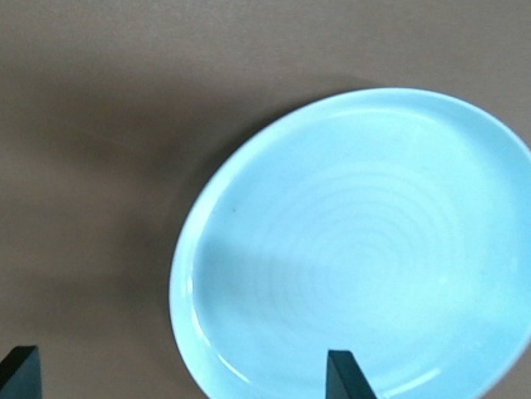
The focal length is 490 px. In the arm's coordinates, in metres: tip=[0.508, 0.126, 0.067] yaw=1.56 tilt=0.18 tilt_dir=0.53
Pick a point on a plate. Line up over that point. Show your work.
Plate: at (370, 257)
Where the gripper would land: (183, 282)
Gap right in the picture ≈ 0.092 m
Gap up in the picture ≈ 0.003 m
Picture right, in the arm's axes = (cos(yaw), sin(yaw)) = (cos(1.56), sin(1.56)) = (0.011, 1.000)
Picture up, in the arm's axes = (-sin(yaw), cos(yaw)) = (-1.000, 0.011)
Move = gap right · picture right + gap up · picture up = 0.092 · (0.011, 1.000) + 0.003 · (-1.000, 0.011) = (-0.002, 0.092) m
New position = tip + move = (0.508, 0.126) + (-0.002, 0.092) = (0.506, 0.218) m
Distance to move = √((-0.002)² + 0.092²) = 0.092 m
Lined up before the move (within 0.02 m)? 0.092 ≥ 0.02, so no
